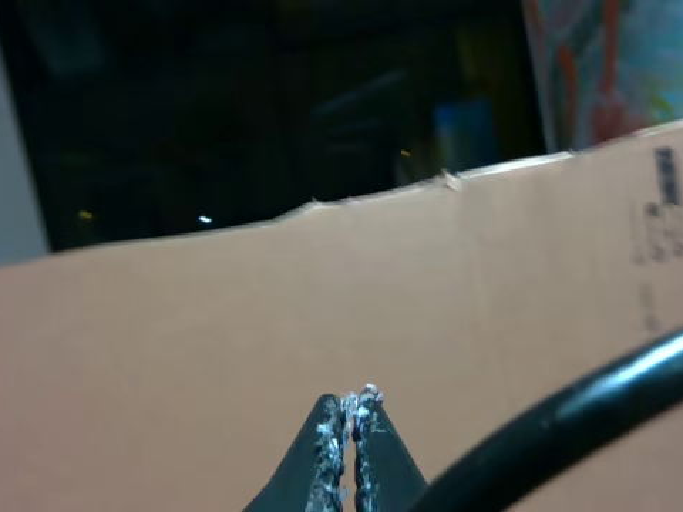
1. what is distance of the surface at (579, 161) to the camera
20 inches.
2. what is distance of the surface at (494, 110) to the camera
93 inches.
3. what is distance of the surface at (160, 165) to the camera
93 inches.
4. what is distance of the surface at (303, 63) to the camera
92 inches.
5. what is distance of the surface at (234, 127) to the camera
92 inches.
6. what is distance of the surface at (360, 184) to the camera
93 inches.
